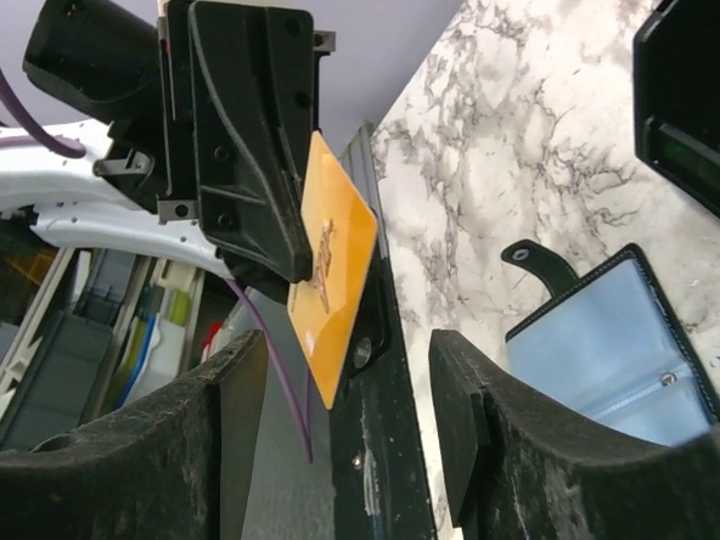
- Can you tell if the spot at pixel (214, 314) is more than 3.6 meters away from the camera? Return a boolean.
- False
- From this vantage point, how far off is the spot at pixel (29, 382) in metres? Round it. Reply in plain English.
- Along the camera's viewing axis, the spot at pixel (29, 382) is 1.9 meters out.
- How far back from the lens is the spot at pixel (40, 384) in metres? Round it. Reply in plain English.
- Looking through the camera, the spot at pixel (40, 384) is about 1.9 meters away.
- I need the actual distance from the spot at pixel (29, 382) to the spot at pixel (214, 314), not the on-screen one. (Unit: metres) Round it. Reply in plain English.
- As the crow flies, the spot at pixel (29, 382) to the spot at pixel (214, 314) is 0.8 meters.
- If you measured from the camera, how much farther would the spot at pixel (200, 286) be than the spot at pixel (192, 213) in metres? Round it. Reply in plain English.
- Compared with the spot at pixel (192, 213), the spot at pixel (200, 286) is farther from the lens by 2.3 meters.
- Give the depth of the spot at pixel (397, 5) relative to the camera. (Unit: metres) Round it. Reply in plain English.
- The camera is separated from the spot at pixel (397, 5) by 0.6 meters.
